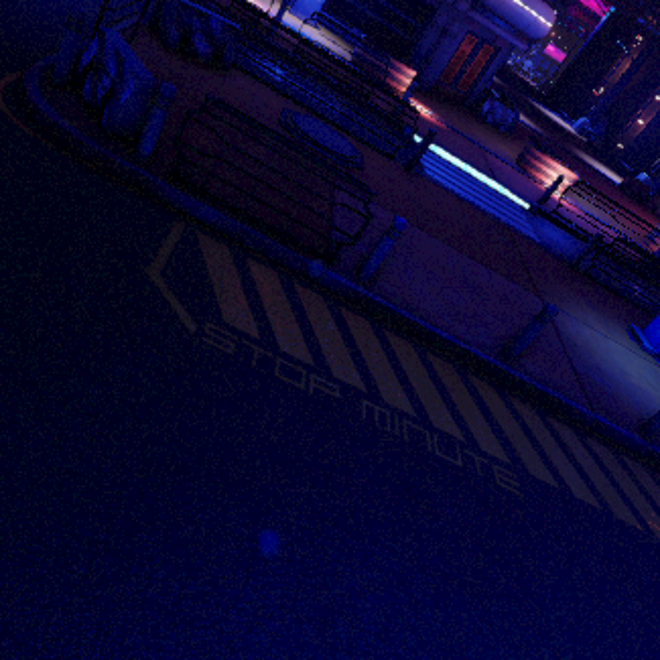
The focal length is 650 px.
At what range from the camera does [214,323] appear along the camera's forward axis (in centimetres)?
732

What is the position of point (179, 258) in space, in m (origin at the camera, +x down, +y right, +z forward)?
(-0.83, -1.86, 8.00)

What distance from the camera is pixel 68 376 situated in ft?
18.1

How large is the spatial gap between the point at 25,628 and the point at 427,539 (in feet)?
12.7

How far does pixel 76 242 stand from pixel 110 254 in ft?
1.26

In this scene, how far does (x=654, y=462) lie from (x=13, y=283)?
10.1 m

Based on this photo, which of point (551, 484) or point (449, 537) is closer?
point (449, 537)

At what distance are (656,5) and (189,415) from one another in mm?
40535

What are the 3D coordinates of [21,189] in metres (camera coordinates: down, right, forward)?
(-1.55, -3.51, 7.35)

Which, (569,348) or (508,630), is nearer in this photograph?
(508,630)

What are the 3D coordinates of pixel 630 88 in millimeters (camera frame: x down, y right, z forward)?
(-17293, 21760, 50482)

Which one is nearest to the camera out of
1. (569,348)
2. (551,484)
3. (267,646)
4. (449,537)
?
(267,646)

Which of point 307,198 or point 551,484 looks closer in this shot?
point 551,484

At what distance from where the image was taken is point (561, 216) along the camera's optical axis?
2195cm

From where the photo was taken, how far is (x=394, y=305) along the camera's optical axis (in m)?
9.81

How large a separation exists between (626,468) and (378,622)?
6.51 m

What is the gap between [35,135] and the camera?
334 inches

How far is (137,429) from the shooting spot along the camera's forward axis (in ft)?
18.0

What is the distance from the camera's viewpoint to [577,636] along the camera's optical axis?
6446 mm

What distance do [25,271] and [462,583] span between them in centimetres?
523

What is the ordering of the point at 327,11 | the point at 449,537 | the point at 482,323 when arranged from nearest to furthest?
the point at 449,537, the point at 482,323, the point at 327,11

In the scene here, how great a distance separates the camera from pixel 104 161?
8.70m

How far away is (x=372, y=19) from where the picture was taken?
26441 millimetres
